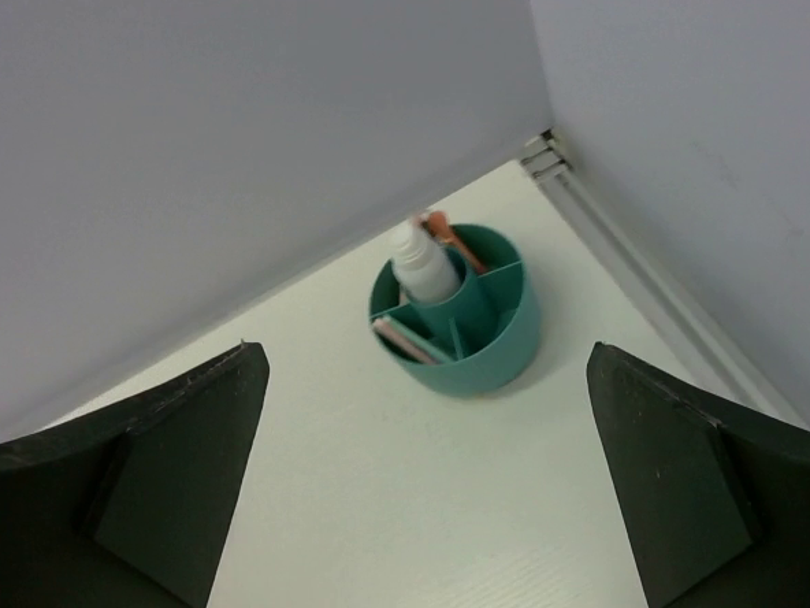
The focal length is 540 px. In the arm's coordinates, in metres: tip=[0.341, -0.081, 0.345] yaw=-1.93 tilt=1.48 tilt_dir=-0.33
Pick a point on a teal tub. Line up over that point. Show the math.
Teal tub: pixel (490, 349)
Going straight down, the gripper lands at: (582, 548)
Error right in the picture ≈ -0.041 m
Error up in the picture ≈ 0.135 m
Picture right, in the arm's axes = (cos(yaw), sin(yaw)) = (cos(-1.93), sin(-1.93)) = (-0.352, -0.936)
Picture up, in the arm's axes = (-sin(yaw), cos(yaw)) = (0.936, -0.352)
Move = error right * picture right + error up * picture up = -0.041 * (-0.352, -0.936) + 0.135 * (0.936, -0.352) = (0.141, -0.009) m
Target = tip + move = (0.341, -0.081) + (0.141, -0.009) = (0.482, -0.090) m
Distance to move = sqrt(0.141^2 + (-0.009)^2) = 0.141 m
Lined up before moving (within 0.02 m)? 0.141 >= 0.02, so no
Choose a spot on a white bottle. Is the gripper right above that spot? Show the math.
White bottle: pixel (426, 264)
Going straight down, the gripper lands at: (582, 548)
Error right in the picture ≈ -0.072 m
Error up in the picture ≈ 0.183 m
Picture right, in the arm's axes = (cos(yaw), sin(yaw)) = (cos(-1.93), sin(-1.93)) = (-0.352, -0.936)
Picture up, in the arm's axes = (-sin(yaw), cos(yaw)) = (0.936, -0.352)
Move = error right * picture right + error up * picture up = -0.072 * (-0.352, -0.936) + 0.183 * (0.936, -0.352) = (0.197, 0.003) m
Target = tip + move = (0.341, -0.081) + (0.197, 0.003) = (0.538, -0.078) m
Distance to move = sqrt(0.197^2 + 0.003^2) = 0.197 m
Lined up (within 0.02 m)? 0.197 >= 0.02, so no
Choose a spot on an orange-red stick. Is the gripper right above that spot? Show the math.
Orange-red stick: pixel (456, 241)
Going straight down, the gripper lands at: (582, 548)
Error right in the picture ≈ -0.066 m
Error up in the picture ≈ 0.253 m
Picture right, in the arm's axes = (cos(yaw), sin(yaw)) = (cos(-1.93), sin(-1.93)) = (-0.352, -0.936)
Picture up, in the arm's axes = (-sin(yaw), cos(yaw)) = (0.936, -0.352)
Move = error right * picture right + error up * picture up = -0.066 * (-0.352, -0.936) + 0.253 * (0.936, -0.352) = (0.260, -0.027) m
Target = tip + move = (0.341, -0.081) + (0.260, -0.027) = (0.601, -0.108) m
Distance to move = sqrt(0.260^2 + (-0.027)^2) = 0.261 m
Lined up (within 0.02 m)? 0.261 >= 0.02, so no
